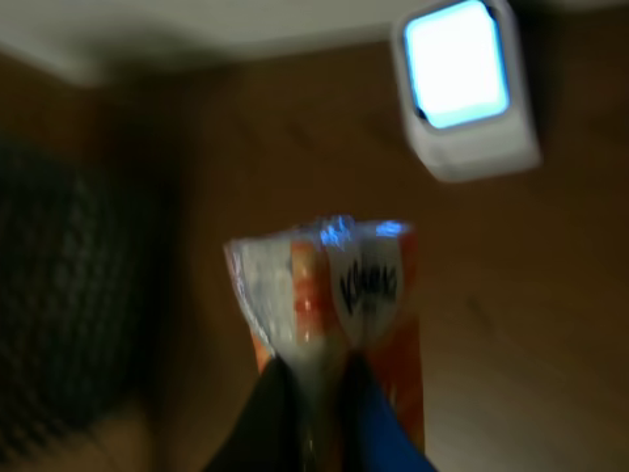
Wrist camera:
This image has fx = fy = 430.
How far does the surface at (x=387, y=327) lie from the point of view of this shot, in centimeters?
10 cm.
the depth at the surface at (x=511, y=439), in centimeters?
Depth: 34 cm.
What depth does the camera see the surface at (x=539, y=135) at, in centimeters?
About 36 cm from the camera.
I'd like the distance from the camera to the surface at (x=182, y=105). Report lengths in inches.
24 in, roughly.
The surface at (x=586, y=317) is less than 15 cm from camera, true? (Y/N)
N
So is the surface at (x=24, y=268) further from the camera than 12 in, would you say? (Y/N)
Y
